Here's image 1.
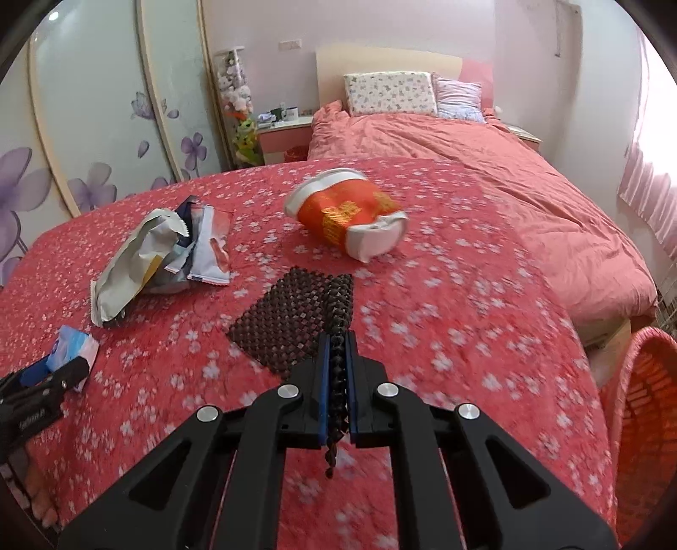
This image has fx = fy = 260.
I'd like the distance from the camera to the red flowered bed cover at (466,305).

About 16.9 cm.

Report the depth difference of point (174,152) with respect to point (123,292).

About 109.1 cm.

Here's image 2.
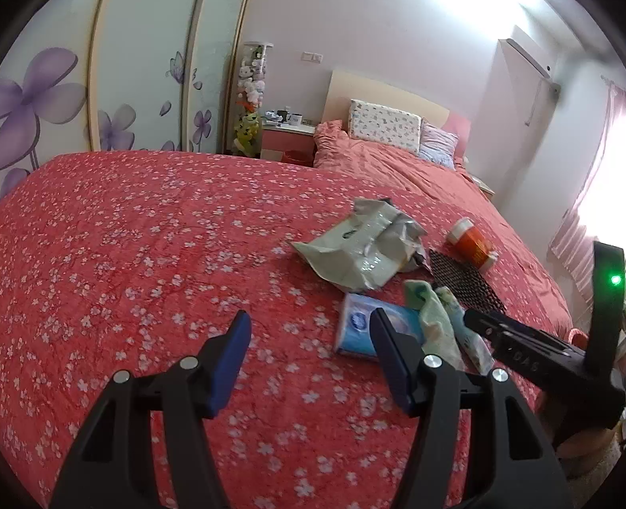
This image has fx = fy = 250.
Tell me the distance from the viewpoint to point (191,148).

About 141.5 cm.

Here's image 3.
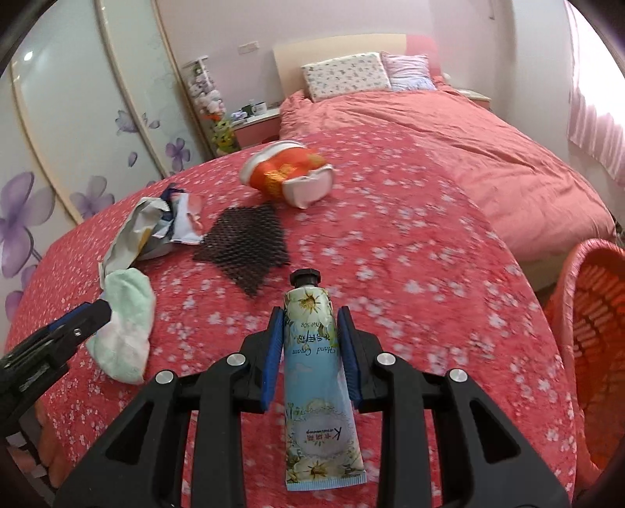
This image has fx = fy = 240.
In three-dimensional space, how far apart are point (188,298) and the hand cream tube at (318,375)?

About 14.4 cm.

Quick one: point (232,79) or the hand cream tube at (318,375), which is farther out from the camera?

Point (232,79).

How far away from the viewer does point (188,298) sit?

About 18.3 cm.

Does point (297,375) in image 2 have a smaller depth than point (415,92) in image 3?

Yes.

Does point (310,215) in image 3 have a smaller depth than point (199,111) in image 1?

Yes.

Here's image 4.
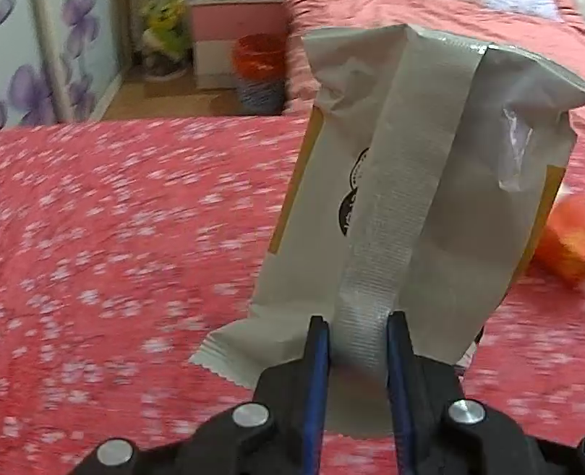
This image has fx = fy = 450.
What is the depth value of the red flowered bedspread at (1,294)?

About 26.8 cm.

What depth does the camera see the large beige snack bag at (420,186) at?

About 10.5 cm.

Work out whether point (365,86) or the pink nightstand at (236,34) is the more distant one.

The pink nightstand at (236,34).

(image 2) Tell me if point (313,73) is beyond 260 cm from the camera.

No.

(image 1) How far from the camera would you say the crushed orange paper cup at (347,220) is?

About 19.0 cm.

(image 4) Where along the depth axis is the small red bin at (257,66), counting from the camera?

About 166.6 cm.

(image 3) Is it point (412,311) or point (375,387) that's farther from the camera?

Point (412,311).

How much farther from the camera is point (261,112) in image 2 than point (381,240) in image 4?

176.1 cm.

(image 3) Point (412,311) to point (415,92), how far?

About 196.2 cm.

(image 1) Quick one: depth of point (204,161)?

About 163.3 cm.

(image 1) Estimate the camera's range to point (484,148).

About 113.0 cm.

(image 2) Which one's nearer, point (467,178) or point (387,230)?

Point (387,230).

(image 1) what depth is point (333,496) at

About 9.4 cm.

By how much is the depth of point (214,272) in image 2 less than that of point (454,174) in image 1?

10.8 cm.

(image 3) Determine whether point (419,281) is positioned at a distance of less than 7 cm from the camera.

No.

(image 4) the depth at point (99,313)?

About 26.4 cm.

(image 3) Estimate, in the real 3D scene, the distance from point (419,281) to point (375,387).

About 10.4 cm.

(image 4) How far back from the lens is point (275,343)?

About 12.3 cm.

